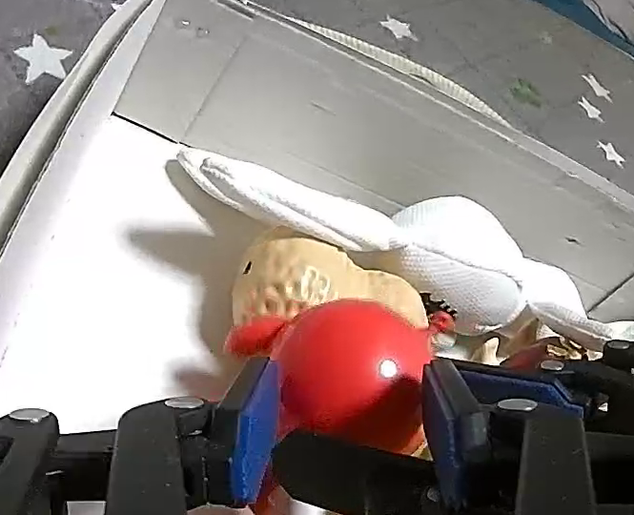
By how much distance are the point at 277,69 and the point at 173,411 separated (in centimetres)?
17.0

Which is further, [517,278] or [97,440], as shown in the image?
[517,278]

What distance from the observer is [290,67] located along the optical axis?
0.249 metres

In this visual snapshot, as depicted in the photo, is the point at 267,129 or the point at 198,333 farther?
the point at 267,129

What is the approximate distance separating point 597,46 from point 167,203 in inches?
20.07

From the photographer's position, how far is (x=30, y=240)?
6.92 inches

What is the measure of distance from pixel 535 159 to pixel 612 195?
0.044m

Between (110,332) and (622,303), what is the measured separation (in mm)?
244

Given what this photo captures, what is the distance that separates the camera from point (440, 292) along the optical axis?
0.249 meters

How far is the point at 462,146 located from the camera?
27.2cm

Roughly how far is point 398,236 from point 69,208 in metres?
0.115

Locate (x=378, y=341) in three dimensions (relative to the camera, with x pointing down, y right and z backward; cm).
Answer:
(2.0, 1.4, -16.8)

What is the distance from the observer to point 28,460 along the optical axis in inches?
3.34

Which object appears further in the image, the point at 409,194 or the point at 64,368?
the point at 409,194

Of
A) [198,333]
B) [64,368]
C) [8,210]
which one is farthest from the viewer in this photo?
[198,333]

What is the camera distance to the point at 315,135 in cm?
27.1

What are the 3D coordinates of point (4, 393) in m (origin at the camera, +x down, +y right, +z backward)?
(0.040, -0.090, -0.188)

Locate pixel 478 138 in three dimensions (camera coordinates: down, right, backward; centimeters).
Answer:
(-4.6, 6.3, -27.0)

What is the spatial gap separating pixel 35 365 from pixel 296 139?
13.2 centimetres

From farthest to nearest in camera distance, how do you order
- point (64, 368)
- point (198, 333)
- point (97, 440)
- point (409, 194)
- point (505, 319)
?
point (409, 194) > point (505, 319) > point (198, 333) > point (64, 368) > point (97, 440)

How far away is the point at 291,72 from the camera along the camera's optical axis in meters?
0.251

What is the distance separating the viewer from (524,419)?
4.21 inches

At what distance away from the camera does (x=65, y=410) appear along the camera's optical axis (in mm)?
195
